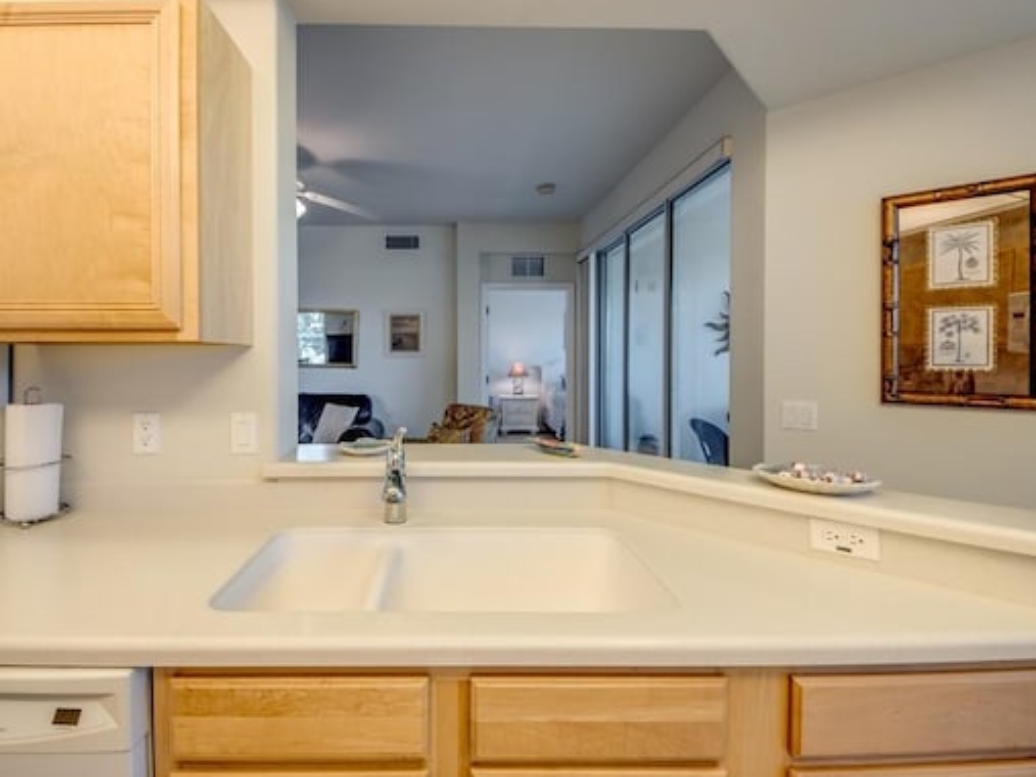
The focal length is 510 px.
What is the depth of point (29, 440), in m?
1.328
